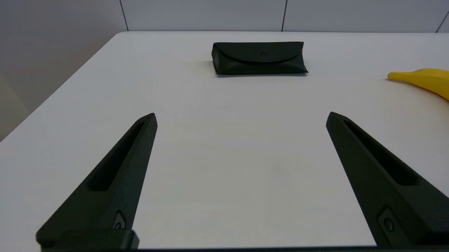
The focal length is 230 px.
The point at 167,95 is 0 mm above the table.
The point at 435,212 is 134 mm above the table.
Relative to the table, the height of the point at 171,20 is 27 mm.
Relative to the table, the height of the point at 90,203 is 134 mm.
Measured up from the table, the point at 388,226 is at 120 mm.
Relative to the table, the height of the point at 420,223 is 133 mm.
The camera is 195 mm above the table.
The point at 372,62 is 0 mm above the table.
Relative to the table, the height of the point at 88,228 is 135 mm.
